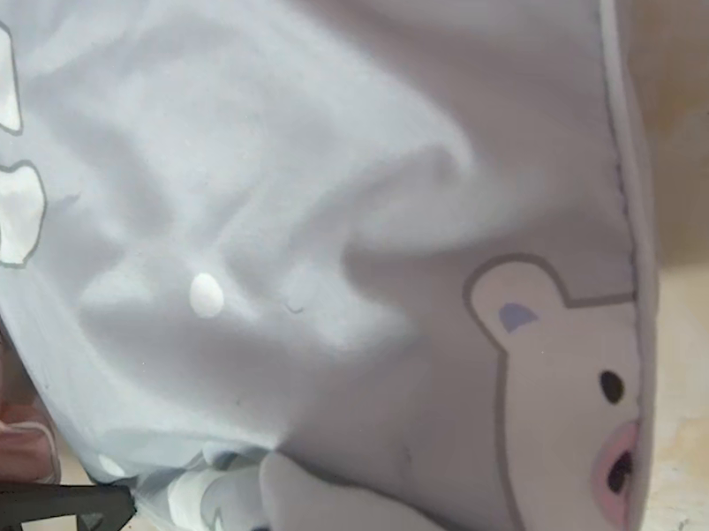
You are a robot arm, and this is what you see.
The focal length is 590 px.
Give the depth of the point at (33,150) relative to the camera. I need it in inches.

7.2

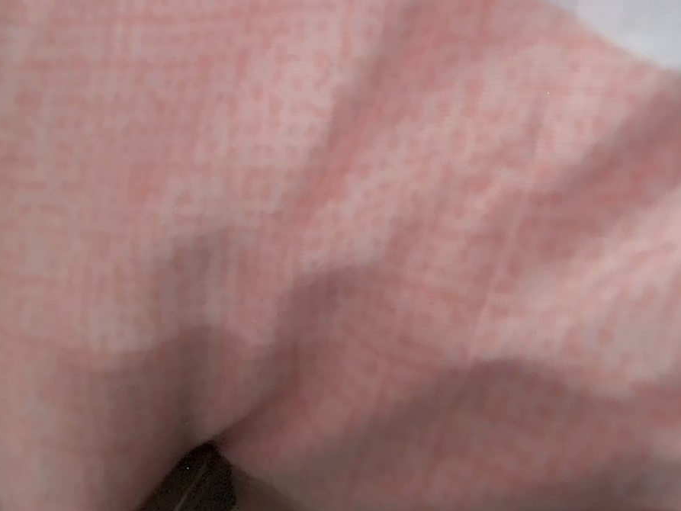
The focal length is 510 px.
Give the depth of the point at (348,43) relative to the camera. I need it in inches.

2.4

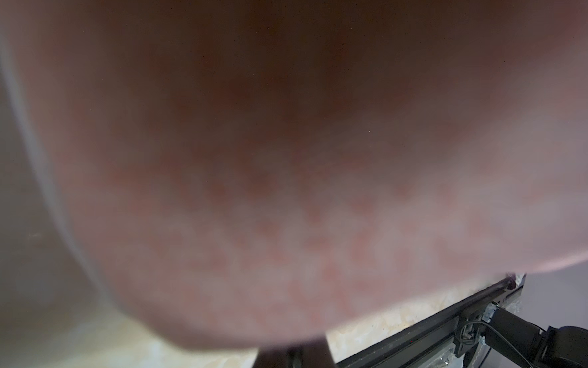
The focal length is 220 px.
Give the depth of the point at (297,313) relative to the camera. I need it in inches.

3.0

